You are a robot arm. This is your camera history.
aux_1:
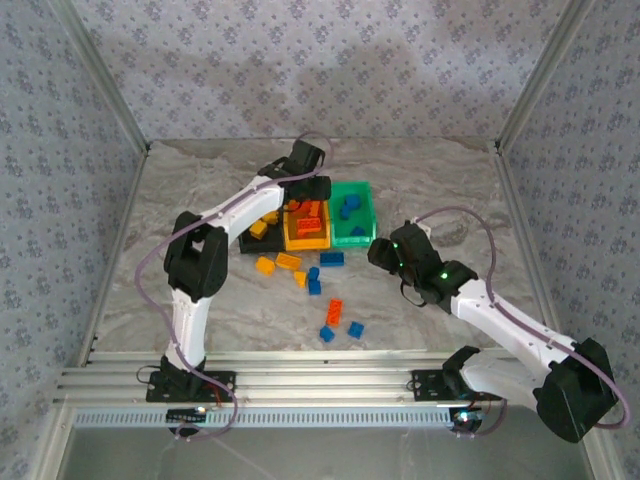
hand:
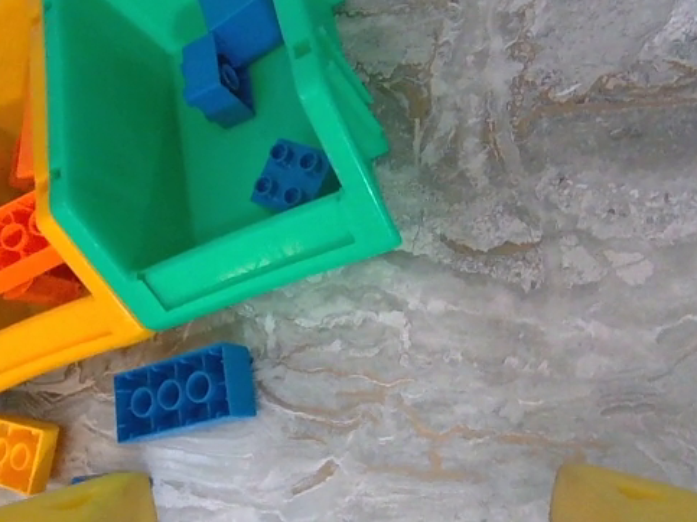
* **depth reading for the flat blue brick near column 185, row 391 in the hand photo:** 25 cm
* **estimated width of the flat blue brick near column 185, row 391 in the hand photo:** 3 cm
